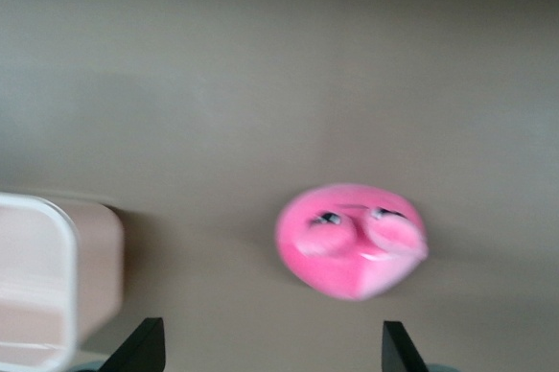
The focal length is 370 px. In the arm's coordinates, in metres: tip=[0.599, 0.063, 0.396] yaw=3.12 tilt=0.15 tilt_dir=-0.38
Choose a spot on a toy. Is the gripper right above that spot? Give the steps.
Toy: pixel (351, 239)
Going straight down, the gripper lands at: (318, 242)
Gap right in the image: about 0.032 m
Gap up in the image: about 0.003 m
Image right, in the arm's axes = (cos(yaw), sin(yaw)) = (cos(3.12), sin(3.12)) = (-1.000, 0.022)
Image up, in the arm's axes = (-sin(yaw), cos(yaw)) = (-0.022, -1.000)
Move = gap right * image right + gap up * image up = 0.032 * (-1.000, 0.022) + 0.003 * (-0.022, -1.000) = (-0.032, -0.002) m
Target = tip + move = (0.599, 0.063) + (-0.032, -0.002) = (0.567, 0.061) m
Length of the move = sqrt((-0.032)^2 + (-0.002)^2) = 0.032 m
Lined up (within 0.02 m)? 0.032 >= 0.02, so no
